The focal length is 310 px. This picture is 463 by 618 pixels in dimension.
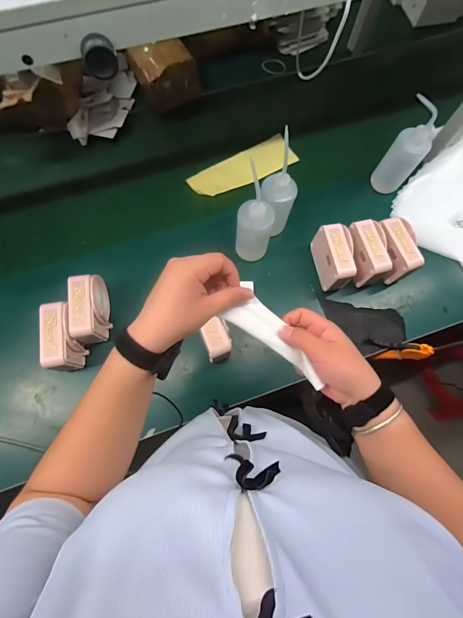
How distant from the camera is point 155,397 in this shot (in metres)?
0.64

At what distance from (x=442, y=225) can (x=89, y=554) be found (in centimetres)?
92.7

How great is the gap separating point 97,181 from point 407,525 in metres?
0.90

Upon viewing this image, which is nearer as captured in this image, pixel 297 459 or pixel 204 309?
pixel 297 459

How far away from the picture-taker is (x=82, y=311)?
1.932 ft

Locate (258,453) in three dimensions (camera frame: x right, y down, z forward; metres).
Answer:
(0.026, 0.137, 0.290)

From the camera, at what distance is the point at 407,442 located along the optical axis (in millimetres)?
347

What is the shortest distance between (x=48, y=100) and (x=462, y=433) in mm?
1807

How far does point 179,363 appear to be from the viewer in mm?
656

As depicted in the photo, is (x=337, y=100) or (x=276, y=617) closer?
(x=276, y=617)

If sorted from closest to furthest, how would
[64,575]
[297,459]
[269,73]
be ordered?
[64,575]
[297,459]
[269,73]

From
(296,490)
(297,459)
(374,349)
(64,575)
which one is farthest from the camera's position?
(374,349)

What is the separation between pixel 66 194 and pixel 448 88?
1.10 m

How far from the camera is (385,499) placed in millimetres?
244

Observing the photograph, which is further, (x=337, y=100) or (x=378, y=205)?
(x=337, y=100)

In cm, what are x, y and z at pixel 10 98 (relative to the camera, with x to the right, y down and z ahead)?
(-49.5, -47.1, 68.6)

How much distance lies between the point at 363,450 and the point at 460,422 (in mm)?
1237

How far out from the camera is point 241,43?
868 millimetres

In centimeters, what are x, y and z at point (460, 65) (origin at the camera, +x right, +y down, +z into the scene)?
(63.3, -67.2, 84.6)

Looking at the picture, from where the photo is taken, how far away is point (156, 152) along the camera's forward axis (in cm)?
84.8

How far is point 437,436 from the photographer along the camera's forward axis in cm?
132.6

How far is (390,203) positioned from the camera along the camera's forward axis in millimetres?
783

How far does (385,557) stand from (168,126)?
0.93 m
